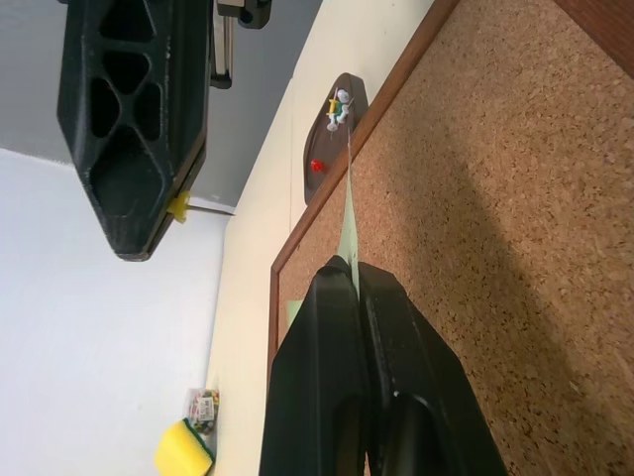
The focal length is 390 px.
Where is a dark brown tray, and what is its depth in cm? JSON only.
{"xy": [324, 144], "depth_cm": 31.7}
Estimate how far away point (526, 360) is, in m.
0.103
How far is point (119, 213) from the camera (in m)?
0.072
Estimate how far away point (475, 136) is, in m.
0.142
